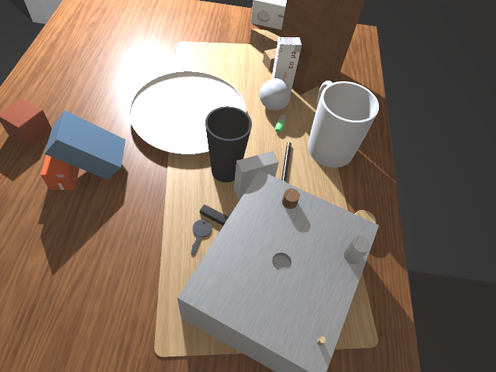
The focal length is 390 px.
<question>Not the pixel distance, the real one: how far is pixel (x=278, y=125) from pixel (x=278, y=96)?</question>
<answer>0.051 meters.</answer>
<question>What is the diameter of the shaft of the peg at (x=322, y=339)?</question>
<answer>0.007 meters.</answer>
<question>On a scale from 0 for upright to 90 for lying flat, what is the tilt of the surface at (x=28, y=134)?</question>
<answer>0 deg.</answer>
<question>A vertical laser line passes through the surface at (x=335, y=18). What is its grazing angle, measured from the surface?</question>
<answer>0 deg.</answer>
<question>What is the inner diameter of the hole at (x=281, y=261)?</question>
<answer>0.024 meters.</answer>
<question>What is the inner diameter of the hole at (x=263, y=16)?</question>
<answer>0.028 meters.</answer>
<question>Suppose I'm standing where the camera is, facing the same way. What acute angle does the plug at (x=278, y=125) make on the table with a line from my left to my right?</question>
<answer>73 deg.</answer>
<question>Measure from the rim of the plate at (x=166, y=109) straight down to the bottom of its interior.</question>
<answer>0.013 meters.</answer>
